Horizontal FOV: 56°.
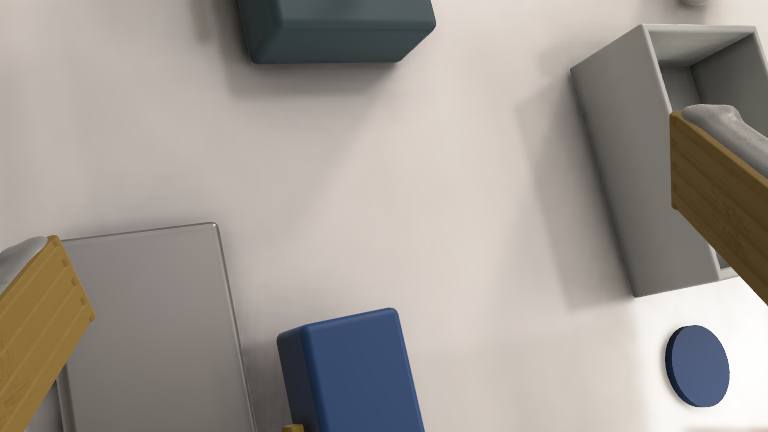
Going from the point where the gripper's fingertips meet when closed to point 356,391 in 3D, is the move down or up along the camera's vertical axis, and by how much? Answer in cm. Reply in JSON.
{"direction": "down", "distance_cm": 7.7}

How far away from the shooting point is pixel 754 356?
533mm

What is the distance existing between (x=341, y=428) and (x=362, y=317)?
0.049m

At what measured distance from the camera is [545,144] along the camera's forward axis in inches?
19.37

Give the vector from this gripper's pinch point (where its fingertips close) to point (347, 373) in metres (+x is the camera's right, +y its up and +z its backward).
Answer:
(-0.012, -0.069, -0.144)

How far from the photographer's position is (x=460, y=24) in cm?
48.5

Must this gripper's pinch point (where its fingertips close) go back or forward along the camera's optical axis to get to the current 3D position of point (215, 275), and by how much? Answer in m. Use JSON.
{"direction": "forward", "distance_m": 0.169}

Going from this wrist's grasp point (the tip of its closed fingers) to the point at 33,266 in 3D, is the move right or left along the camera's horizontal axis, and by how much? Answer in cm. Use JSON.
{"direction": "left", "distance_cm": 7.3}

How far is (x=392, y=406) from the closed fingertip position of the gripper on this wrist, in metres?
0.172

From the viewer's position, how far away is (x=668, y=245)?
0.461 meters

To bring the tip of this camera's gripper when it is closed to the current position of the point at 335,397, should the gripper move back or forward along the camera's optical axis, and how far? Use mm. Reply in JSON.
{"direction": "forward", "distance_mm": 139}

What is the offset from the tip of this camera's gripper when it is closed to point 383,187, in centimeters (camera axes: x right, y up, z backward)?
(0.4, 1.7, -25.3)

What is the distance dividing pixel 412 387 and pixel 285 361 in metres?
0.060

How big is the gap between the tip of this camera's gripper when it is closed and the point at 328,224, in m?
0.232

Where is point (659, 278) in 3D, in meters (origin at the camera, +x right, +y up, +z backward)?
(0.181, -0.041, -0.471)

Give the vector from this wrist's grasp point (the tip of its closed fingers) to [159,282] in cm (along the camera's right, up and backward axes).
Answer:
(-9.9, -3.0, -15.7)

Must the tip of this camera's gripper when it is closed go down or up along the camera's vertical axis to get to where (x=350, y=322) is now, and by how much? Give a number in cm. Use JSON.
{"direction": "down", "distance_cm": 4.8}

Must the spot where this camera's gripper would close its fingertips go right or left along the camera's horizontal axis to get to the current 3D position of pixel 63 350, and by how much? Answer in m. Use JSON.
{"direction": "left", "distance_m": 0.069}

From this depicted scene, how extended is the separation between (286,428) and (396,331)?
65 millimetres

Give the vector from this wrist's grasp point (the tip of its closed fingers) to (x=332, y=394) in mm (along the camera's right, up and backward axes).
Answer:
(-18, -77, -139)
